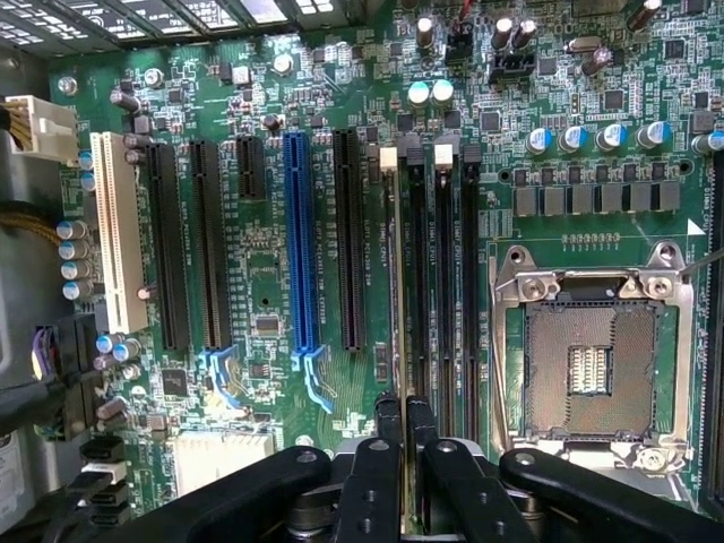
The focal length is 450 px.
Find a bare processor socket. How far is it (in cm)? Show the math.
Position in the image: (589, 368)
Opposite edges: (494, 372), (693, 368)
Apparent size = √((693 - 494)² + (372 - 368)²) = 199 px
Actual size ≈ 7.7 cm
Distance = focal length · actual size / apparent size = 450 · 7.7 / 199 = 17.4 cm
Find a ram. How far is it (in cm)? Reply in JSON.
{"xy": [397, 283], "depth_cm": 18.3}
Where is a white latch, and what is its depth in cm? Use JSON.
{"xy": [390, 157], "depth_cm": 16.4}
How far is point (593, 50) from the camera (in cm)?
16.6
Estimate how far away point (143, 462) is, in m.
0.215
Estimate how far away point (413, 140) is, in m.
0.176
